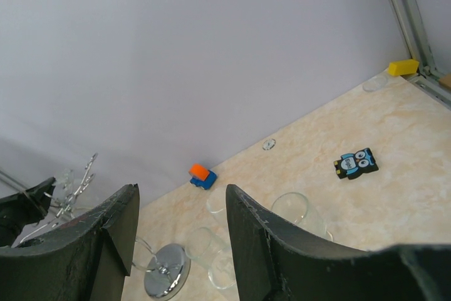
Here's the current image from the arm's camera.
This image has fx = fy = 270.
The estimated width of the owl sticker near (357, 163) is 4.8 centimeters.
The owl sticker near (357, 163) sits 52.3 centimeters from the camera.
